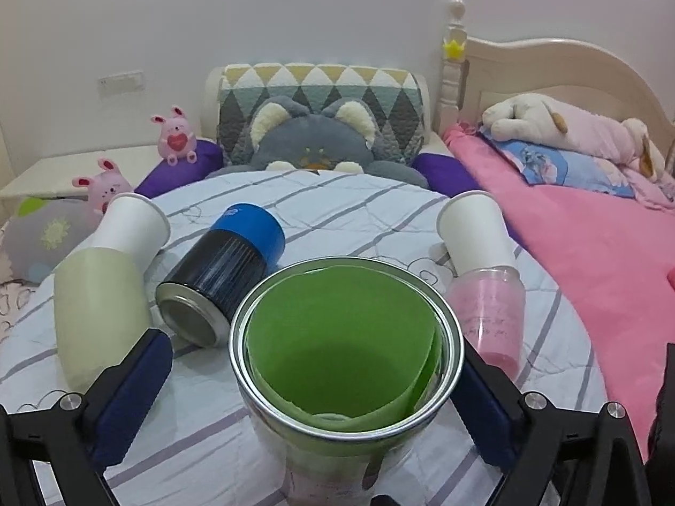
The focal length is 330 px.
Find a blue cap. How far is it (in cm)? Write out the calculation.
Position in the image: (252, 231)
Edge pixels: (225, 211), (283, 250)
Size in pixels = √((283 - 225)² + (250 - 211)²) = 70 px
Actual size ≈ 5.9 cm
Distance = focal length · actual size / size in pixels = 330 · 5.9 / 70 = 27.8 cm
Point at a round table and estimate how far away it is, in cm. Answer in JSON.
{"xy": [201, 465], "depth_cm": 15.6}
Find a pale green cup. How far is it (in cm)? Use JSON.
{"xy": [98, 308], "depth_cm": 17.7}
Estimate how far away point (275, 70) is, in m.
1.00
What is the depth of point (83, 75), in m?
1.09
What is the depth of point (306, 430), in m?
0.07
